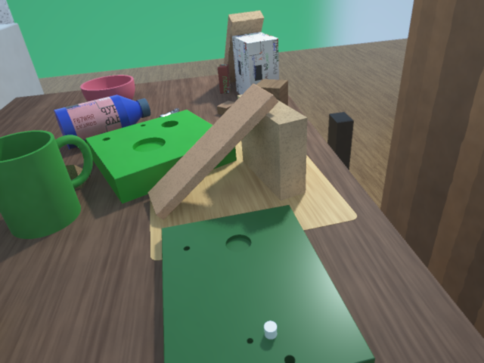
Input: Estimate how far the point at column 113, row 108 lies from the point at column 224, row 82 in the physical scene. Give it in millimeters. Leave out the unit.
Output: 249
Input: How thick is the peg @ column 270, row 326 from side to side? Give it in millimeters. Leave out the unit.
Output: 8
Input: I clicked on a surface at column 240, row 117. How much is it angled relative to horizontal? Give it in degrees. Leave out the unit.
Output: 36
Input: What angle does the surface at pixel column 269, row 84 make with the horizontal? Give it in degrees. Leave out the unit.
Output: 1
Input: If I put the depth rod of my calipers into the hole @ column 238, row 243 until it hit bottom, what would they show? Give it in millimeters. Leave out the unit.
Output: 4
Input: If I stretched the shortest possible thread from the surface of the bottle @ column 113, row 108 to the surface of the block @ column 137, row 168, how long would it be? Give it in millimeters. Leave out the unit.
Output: 37
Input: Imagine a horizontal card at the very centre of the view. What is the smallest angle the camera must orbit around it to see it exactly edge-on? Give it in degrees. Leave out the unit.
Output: 32
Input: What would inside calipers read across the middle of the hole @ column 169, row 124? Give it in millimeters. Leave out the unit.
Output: 25
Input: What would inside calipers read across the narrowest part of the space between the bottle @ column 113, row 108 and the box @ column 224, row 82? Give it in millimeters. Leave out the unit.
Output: 174
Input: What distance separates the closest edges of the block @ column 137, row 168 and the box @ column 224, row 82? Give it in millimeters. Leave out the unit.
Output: 176
